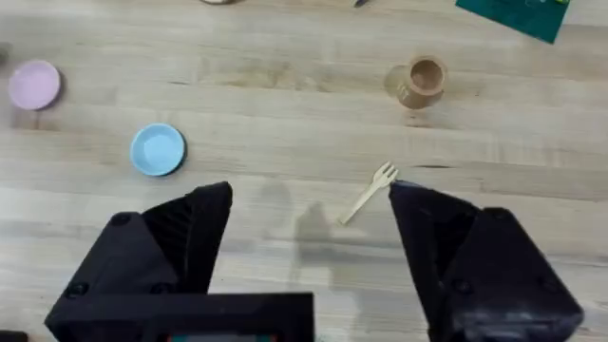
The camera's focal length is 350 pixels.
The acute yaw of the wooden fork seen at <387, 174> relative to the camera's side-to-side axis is 44°.
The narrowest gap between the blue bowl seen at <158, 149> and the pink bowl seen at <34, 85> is 14.4 cm.
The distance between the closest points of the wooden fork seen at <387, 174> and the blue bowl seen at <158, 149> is 24.4 cm.
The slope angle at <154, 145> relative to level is 1°.
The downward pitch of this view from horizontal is 81°.
